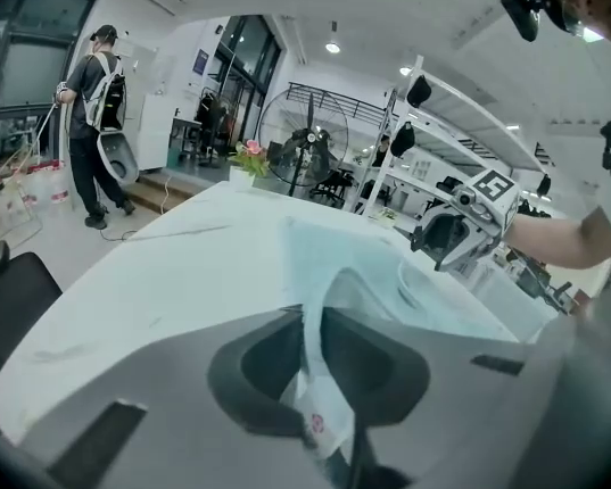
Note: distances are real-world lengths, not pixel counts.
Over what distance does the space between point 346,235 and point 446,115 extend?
2.020 metres

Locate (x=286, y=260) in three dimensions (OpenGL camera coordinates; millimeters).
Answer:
(-31, -27, -275)

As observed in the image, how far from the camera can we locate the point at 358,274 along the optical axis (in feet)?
0.966

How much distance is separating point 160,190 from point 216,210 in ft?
7.359

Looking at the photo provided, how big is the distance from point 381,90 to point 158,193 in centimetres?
779.8

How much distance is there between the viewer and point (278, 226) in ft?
1.231

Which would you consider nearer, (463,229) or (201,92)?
(463,229)

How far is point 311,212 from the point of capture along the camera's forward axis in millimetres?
538

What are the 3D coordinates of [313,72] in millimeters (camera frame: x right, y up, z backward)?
(253, 6780, -4846)

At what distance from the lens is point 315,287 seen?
23.9 cm

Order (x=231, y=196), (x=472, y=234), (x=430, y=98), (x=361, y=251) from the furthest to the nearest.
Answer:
(x=430, y=98) → (x=231, y=196) → (x=361, y=251) → (x=472, y=234)

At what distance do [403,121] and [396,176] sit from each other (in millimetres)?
431

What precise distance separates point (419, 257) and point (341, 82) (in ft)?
25.634

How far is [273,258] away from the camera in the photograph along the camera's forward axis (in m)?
0.271

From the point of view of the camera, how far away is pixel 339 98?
5280mm

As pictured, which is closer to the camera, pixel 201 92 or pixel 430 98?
pixel 430 98

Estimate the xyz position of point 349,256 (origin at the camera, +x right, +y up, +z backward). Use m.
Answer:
(0.091, -0.025, -0.347)

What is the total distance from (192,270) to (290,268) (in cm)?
13.5

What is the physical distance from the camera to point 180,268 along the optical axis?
18.8 centimetres

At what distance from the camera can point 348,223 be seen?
0.553 metres

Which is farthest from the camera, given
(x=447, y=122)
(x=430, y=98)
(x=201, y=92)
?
(x=201, y=92)

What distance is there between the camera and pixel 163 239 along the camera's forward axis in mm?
216
